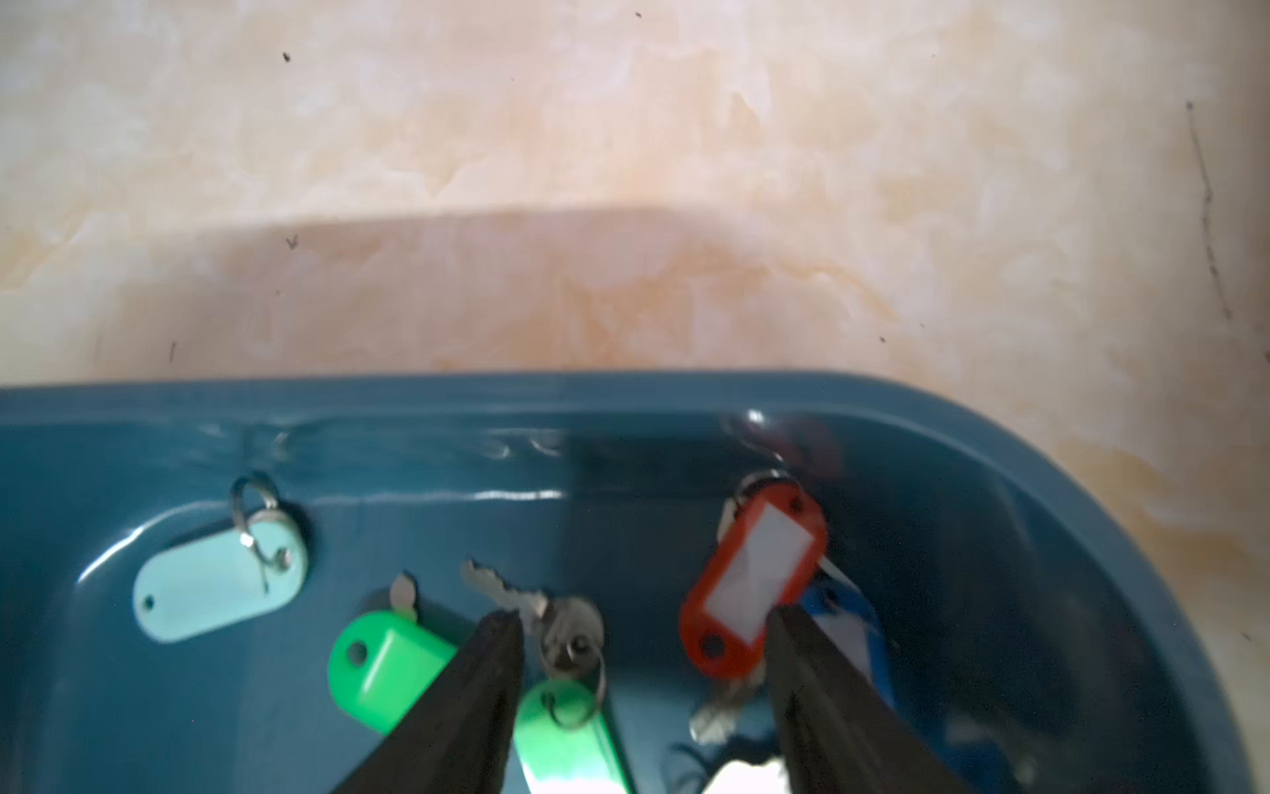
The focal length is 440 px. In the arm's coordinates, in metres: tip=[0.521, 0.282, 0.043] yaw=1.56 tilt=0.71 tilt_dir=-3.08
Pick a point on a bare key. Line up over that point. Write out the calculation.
Bare key: at (543, 604)
Where the gripper would land: (647, 620)
Gap right in the picture ~ -0.028 m
Gap up in the picture ~ 0.004 m
Picture right, in the arm's axes = (cos(yaw), sin(yaw)) = (cos(1.56), sin(1.56)) = (0.011, 1.000)
Picture up, in the arm's axes = (-sin(yaw), cos(yaw)) = (-1.000, 0.011)
Move = gap right * picture right + gap up * picture up = -0.028 * (0.011, 1.000) + 0.004 * (-1.000, 0.011) = (-0.004, -0.028) m
Goal = tip + move = (0.521, 0.282) + (-0.004, -0.028) = (0.517, 0.254) m
Length of the move = sqrt((-0.004)**2 + (-0.028)**2) = 0.028 m
Lined up already (within 0.02 m)? 0.028 >= 0.02, so no
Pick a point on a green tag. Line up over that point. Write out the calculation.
Green tag: at (558, 736)
Where the gripper would land: (647, 620)
Gap right in the picture ~ -0.022 m
Gap up in the picture ~ -0.024 m
Picture right, in the arm's axes = (cos(yaw), sin(yaw)) = (cos(1.56), sin(1.56)) = (0.011, 1.000)
Picture up, in the arm's axes = (-sin(yaw), cos(yaw)) = (-1.000, 0.011)
Move = gap right * picture right + gap up * picture up = -0.022 * (0.011, 1.000) + (-0.024) * (-1.000, 0.011) = (0.024, -0.022) m
Goal = tip + move = (0.521, 0.282) + (0.024, -0.022) = (0.545, 0.260) m
Length of the move = sqrt(0.024**2 + (-0.022)**2) = 0.033 m
Lined up already (within 0.02 m)? 0.033 >= 0.02, so no
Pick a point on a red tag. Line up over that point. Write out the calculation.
Red tag: at (753, 584)
Where the gripper would land: (647, 620)
Gap right in the picture ~ 0.027 m
Gap up in the picture ~ 0.009 m
Picture right, in the arm's axes = (cos(yaw), sin(yaw)) = (cos(1.56), sin(1.56)) = (0.011, 1.000)
Picture up, in the arm's axes = (-sin(yaw), cos(yaw)) = (-1.000, 0.011)
Move = gap right * picture right + gap up * picture up = 0.027 * (0.011, 1.000) + 0.009 * (-1.000, 0.011) = (-0.009, 0.027) m
Goal = tip + move = (0.521, 0.282) + (-0.009, 0.027) = (0.512, 0.309) m
Length of the move = sqrt((-0.009)**2 + 0.027**2) = 0.028 m
Lined up already (within 0.02 m)? 0.028 >= 0.02, so no
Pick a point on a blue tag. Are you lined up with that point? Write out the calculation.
Blue tag: at (845, 619)
Where the gripper would land: (647, 620)
Gap right in the picture ~ 0.049 m
Gap up in the picture ~ 0.002 m
Picture right, in the arm's axes = (cos(yaw), sin(yaw)) = (cos(1.56), sin(1.56)) = (0.011, 1.000)
Picture up, in the arm's axes = (-sin(yaw), cos(yaw)) = (-1.000, 0.011)
Move = gap right * picture right + gap up * picture up = 0.049 * (0.011, 1.000) + 0.002 * (-1.000, 0.011) = (-0.001, 0.049) m
Goal = tip + move = (0.521, 0.282) + (-0.001, 0.049) = (0.520, 0.331) m
Length of the move = sqrt((-0.001)**2 + 0.049**2) = 0.049 m
Lined up (within 0.02 m)? 0.049 >= 0.02, so no
